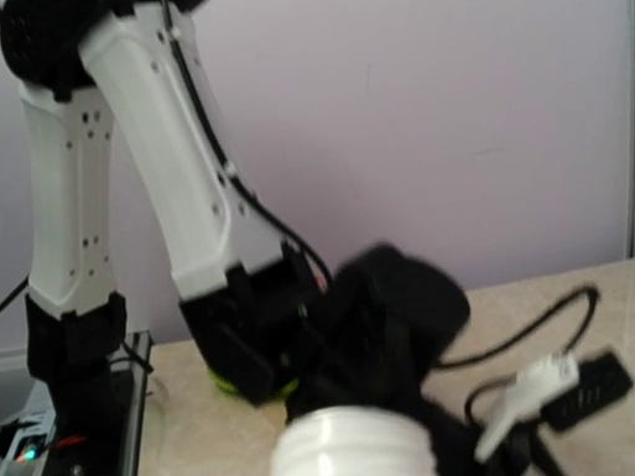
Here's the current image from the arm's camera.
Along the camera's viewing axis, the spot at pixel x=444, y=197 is 84 cm out.
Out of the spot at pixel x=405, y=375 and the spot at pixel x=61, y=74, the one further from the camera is the spot at pixel x=61, y=74.
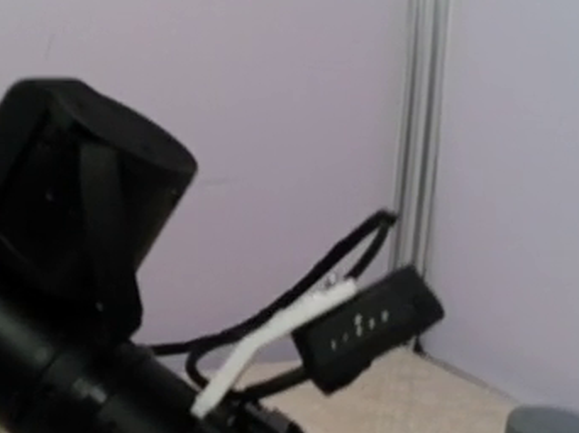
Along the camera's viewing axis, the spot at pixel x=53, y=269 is 29 cm out.
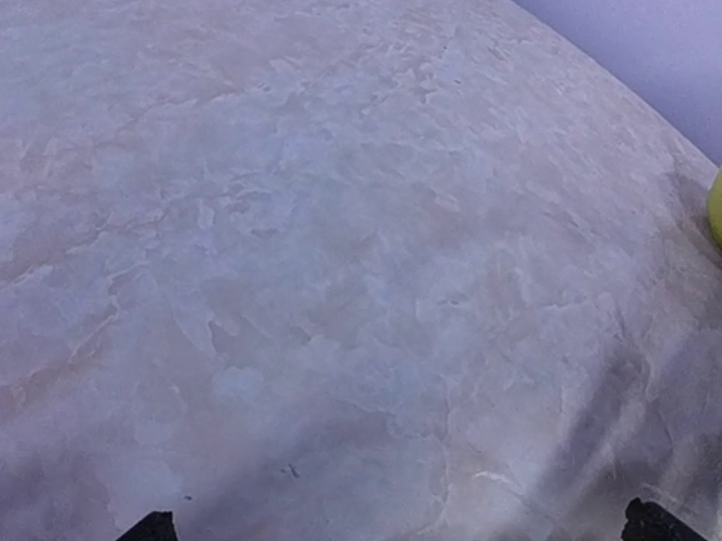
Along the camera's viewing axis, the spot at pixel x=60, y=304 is 18 cm out.
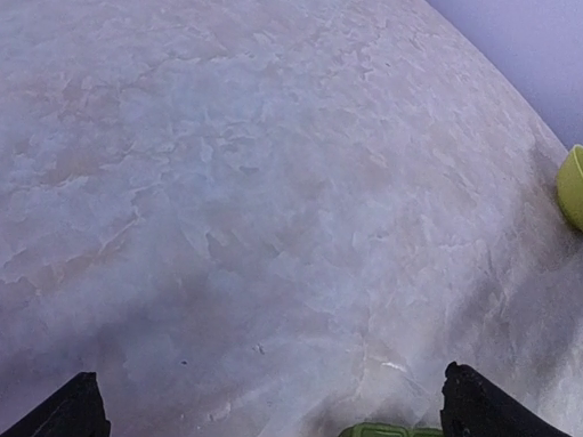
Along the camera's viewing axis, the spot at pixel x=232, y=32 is 31 cm out.
